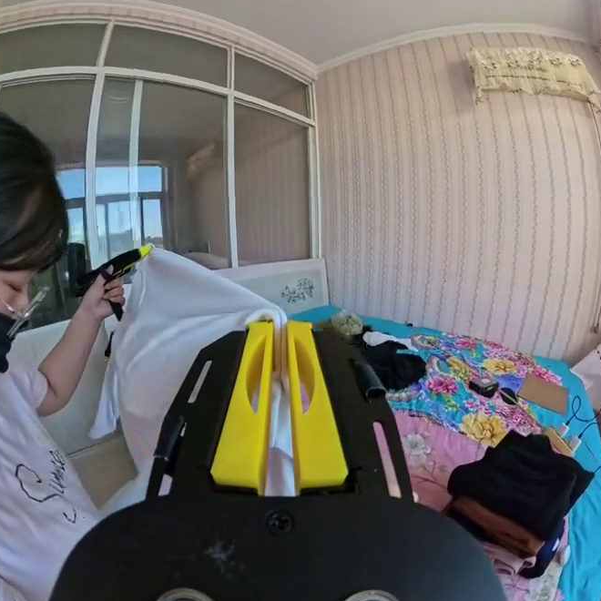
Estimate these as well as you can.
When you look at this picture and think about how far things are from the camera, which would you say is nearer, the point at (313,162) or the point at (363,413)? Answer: The point at (363,413)
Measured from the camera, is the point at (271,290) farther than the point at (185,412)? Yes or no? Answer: Yes
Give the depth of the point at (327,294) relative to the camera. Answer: 8.2 feet
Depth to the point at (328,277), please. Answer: 8.1 feet
